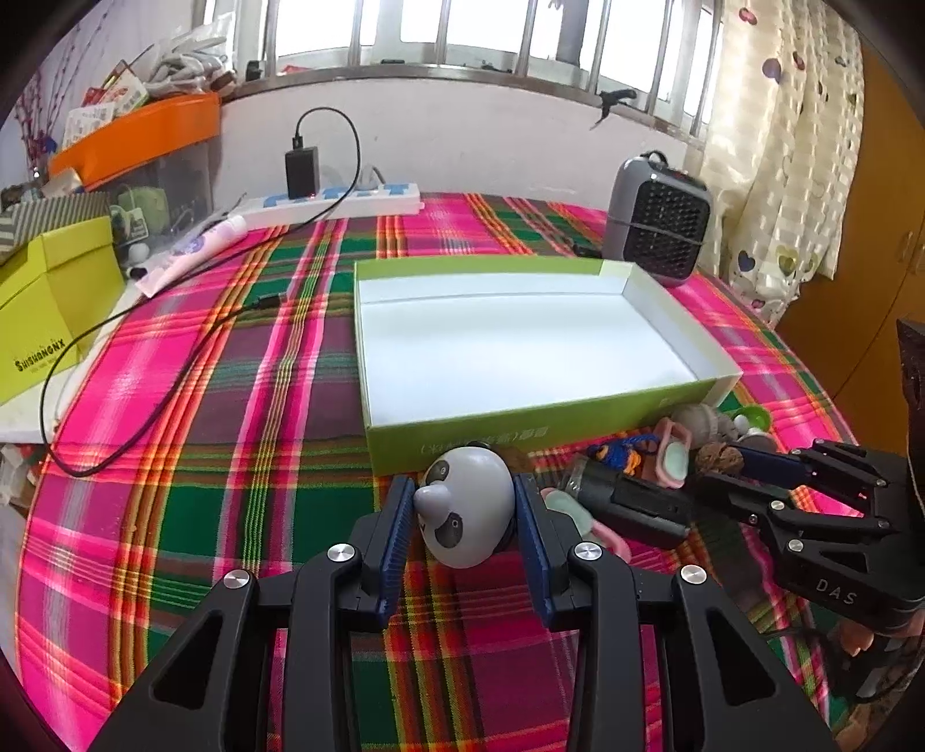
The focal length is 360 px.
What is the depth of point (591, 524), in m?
0.129
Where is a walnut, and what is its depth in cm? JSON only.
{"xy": [718, 459], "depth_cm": 14.9}
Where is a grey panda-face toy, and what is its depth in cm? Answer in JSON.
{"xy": [467, 507], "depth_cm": 11.2}
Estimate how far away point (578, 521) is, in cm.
12.8
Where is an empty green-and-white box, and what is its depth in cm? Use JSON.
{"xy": [521, 428], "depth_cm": 15.5}
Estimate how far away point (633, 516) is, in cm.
13.5
